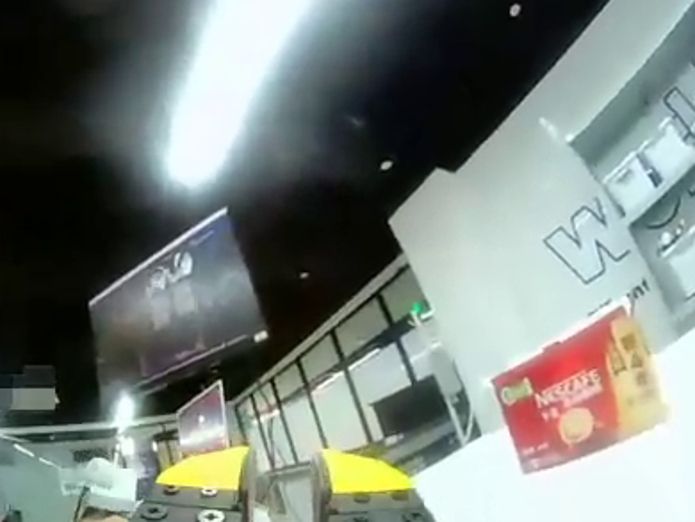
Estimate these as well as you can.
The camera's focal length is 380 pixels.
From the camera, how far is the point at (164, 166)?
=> About 206 centimeters
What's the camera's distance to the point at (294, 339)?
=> About 503 centimeters
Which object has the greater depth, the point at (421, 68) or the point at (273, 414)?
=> The point at (273, 414)
